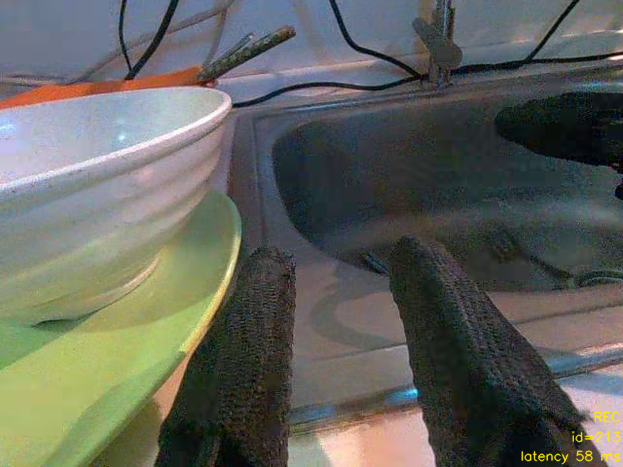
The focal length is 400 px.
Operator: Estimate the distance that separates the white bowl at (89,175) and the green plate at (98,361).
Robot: 7.4 centimetres.
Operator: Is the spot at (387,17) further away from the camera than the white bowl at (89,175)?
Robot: Yes.
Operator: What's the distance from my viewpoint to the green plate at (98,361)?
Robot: 13.3 centimetres.
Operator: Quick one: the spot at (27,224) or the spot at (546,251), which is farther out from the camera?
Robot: The spot at (546,251).
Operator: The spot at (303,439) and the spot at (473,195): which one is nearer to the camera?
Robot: The spot at (303,439).
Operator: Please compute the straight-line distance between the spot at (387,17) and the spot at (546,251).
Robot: 35.9 centimetres.
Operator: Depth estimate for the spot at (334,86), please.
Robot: 50.7 centimetres.
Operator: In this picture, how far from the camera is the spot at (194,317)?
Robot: 14.1 centimetres.
